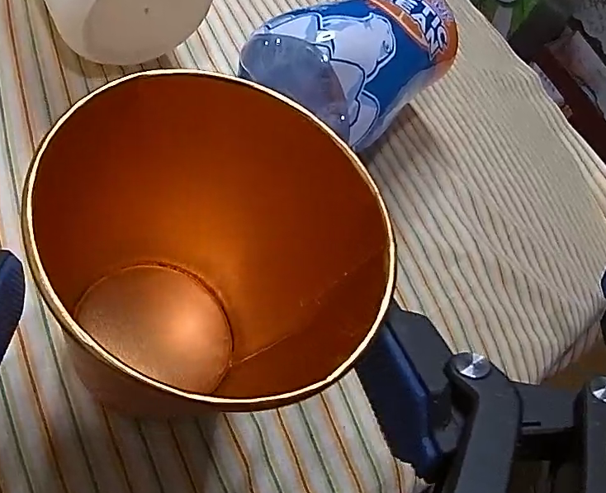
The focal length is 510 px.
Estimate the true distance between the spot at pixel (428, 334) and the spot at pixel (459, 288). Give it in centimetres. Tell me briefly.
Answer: Estimated: 15.3 centimetres.
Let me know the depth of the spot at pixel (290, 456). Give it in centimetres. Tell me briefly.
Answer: About 16.4 centimetres.
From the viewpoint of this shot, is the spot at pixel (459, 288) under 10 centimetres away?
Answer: nope
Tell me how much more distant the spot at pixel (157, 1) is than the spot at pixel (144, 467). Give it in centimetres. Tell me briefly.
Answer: Roughly 3.0 centimetres.
